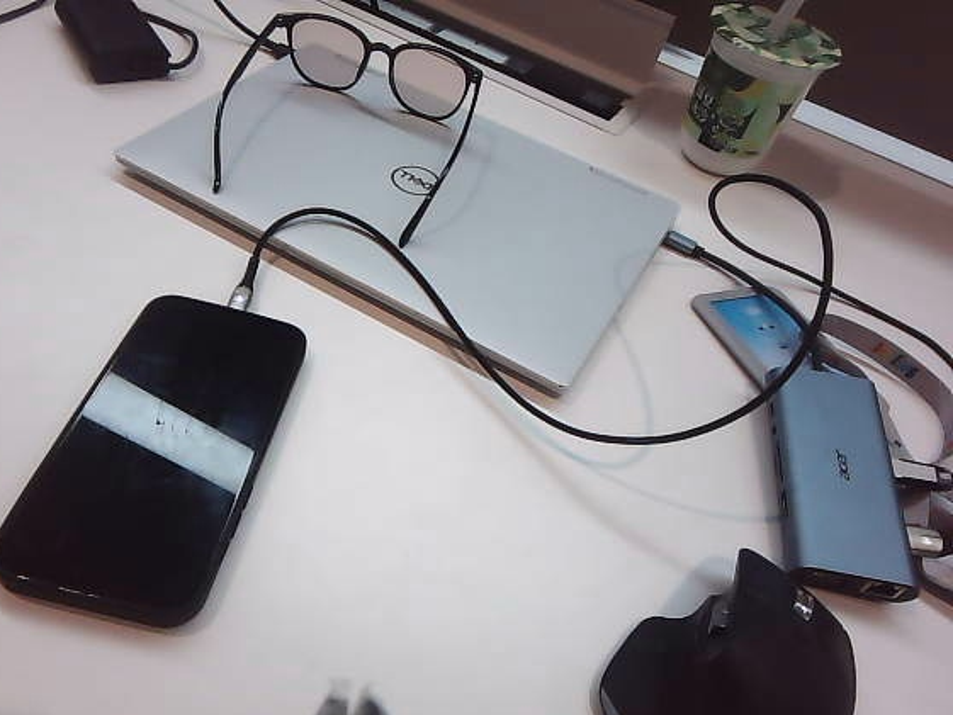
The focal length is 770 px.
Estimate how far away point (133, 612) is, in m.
0.282
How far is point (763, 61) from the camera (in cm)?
50.5
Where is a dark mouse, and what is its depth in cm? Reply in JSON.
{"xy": [733, 697], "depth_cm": 26.3}
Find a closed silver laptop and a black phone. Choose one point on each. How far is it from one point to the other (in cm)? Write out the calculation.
Closed silver laptop: pixel (410, 204), depth: about 46.9 cm
Black phone: pixel (146, 456), depth: about 32.3 cm
Difference across the image: about 17.9 cm
Depth difference = 46.9 - 32.3 = 14.6 cm
Distance = sqrt(difference across the image^2 + depth difference^2) = sqrt(17.9^2 + 14.6^2) = 23.1 cm
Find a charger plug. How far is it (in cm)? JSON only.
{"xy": [240, 298], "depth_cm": 39.6}
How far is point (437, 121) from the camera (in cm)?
53.5
